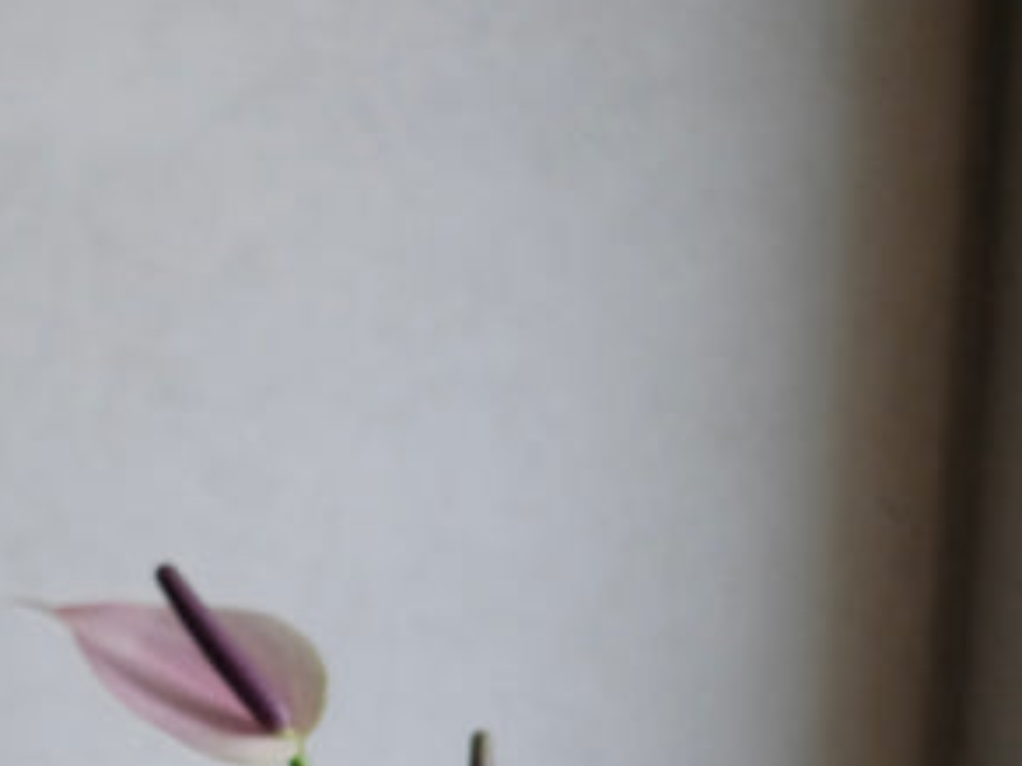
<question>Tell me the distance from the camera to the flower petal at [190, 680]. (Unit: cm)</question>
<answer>78.5 centimetres</answer>
